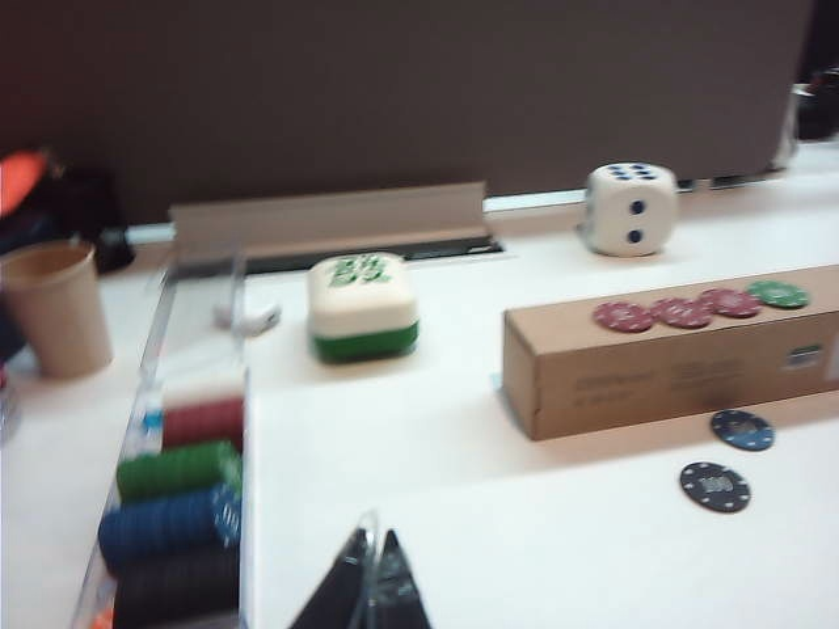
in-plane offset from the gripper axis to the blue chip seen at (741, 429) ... Right by 21 centimeters, down by 18 centimeters.
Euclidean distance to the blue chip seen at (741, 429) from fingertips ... 37 centimeters.
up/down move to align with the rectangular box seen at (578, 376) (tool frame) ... Down by 14 centimeters.
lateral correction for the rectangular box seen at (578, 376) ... Right.
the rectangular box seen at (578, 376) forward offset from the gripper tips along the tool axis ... 25 centimeters.
